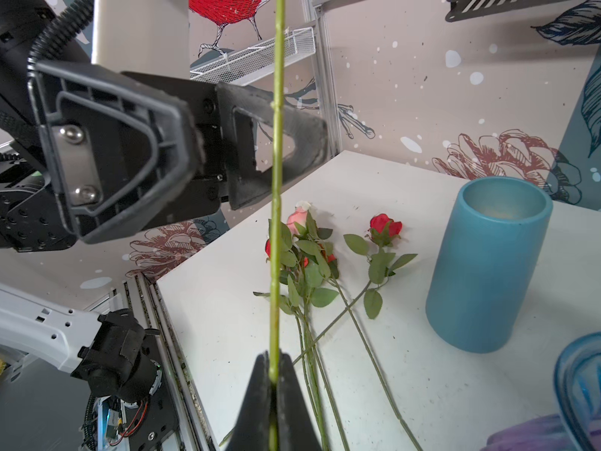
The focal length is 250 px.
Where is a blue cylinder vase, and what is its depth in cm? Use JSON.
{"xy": [496, 230], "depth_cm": 23.3}
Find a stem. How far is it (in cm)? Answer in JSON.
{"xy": [383, 382], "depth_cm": 34.7}
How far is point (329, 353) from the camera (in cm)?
39.9
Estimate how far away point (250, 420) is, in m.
0.064
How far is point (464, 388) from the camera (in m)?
0.321
